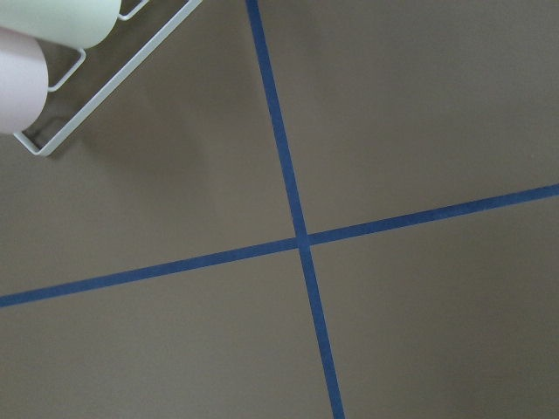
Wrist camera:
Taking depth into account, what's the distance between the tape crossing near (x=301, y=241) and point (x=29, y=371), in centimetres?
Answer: Around 27.1 centimetres.
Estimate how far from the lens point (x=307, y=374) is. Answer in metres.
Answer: Around 0.358 metres.
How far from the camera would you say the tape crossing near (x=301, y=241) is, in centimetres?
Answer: Around 35.2 centimetres.
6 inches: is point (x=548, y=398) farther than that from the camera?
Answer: Yes.
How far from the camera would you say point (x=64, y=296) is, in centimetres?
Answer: Around 35.9 centimetres.
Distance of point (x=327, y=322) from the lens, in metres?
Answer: Around 0.356 metres.
